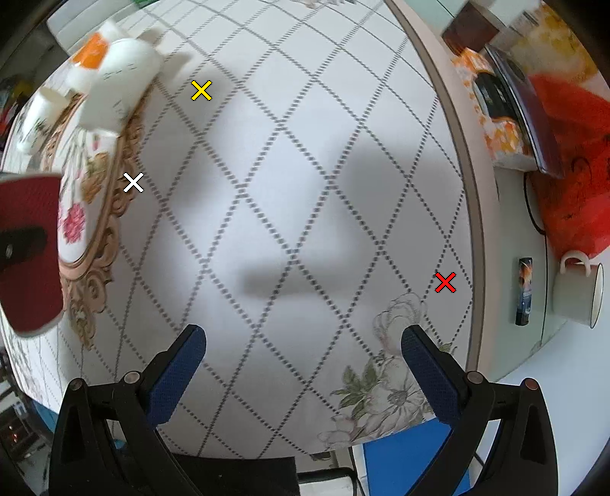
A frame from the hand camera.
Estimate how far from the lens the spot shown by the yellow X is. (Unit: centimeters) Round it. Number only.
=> 13
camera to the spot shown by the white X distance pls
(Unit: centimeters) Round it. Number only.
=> 14
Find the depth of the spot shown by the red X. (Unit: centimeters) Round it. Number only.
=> 16
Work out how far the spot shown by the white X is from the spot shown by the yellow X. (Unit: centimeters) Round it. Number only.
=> 9
